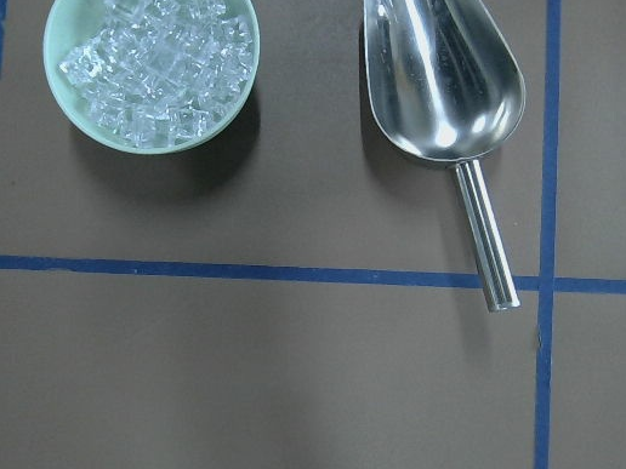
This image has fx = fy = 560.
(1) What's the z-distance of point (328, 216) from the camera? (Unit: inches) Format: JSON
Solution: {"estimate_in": 15.6}
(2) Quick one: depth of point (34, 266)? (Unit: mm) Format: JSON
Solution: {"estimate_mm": 399}
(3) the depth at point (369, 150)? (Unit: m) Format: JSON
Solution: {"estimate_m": 0.398}
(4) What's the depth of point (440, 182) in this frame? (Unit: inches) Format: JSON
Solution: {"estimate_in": 15.6}
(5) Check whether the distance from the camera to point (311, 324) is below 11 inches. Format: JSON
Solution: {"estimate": false}
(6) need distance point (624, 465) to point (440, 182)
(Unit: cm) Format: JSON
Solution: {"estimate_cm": 23.1}
